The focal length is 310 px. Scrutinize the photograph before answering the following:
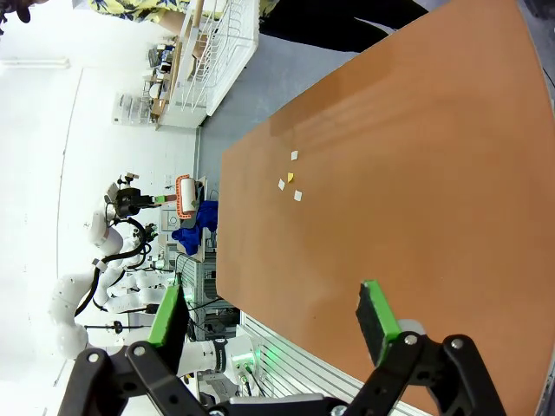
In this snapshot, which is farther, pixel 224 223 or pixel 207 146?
pixel 207 146

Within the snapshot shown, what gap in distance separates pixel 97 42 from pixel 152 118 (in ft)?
4.209

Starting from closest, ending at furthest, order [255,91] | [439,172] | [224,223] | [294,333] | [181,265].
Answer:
[439,172] → [294,333] → [224,223] → [181,265] → [255,91]

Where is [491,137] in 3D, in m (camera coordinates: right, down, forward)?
(0.267, -0.096, 0.321)

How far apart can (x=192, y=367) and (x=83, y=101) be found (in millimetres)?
3789

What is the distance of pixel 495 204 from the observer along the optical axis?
0.316 m

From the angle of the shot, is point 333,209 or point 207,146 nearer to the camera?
point 333,209

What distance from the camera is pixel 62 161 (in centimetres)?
317.2

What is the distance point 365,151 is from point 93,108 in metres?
3.989

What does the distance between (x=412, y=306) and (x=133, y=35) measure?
394.8 cm

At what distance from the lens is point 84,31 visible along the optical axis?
2.756 meters

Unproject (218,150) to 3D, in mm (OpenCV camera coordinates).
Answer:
(-775, -825, 3952)

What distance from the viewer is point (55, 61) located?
2991 millimetres

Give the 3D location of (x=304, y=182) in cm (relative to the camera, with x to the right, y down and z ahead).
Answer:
(6.4, -7.7, 75.4)

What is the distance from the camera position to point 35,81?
296.2cm

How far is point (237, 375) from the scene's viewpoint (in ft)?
3.188

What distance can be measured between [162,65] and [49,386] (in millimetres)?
3992

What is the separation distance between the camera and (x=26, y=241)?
2887 mm

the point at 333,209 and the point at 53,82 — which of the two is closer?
the point at 333,209

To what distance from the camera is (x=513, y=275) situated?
0.941ft

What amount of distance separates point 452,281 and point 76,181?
397.8 centimetres

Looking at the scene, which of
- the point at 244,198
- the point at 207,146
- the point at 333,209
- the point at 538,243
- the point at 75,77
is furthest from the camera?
the point at 207,146

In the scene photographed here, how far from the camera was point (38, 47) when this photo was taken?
2706 millimetres
